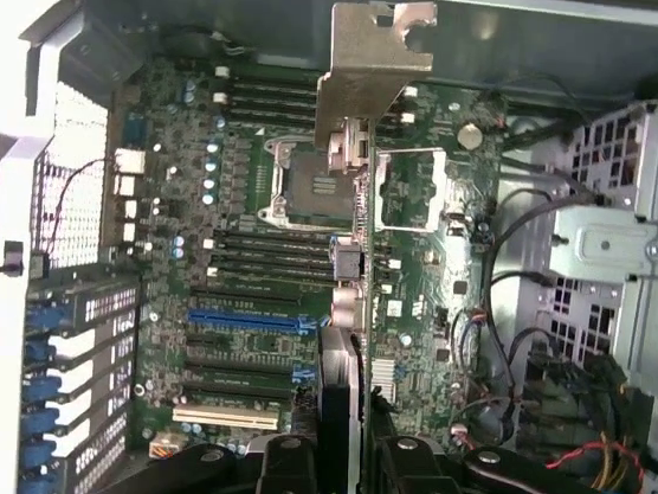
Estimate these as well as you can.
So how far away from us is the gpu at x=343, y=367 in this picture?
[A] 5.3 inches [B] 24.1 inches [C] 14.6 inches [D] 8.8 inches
A
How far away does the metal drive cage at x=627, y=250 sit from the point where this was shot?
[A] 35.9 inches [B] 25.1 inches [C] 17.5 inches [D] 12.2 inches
D
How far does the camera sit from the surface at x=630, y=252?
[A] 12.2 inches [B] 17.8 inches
A
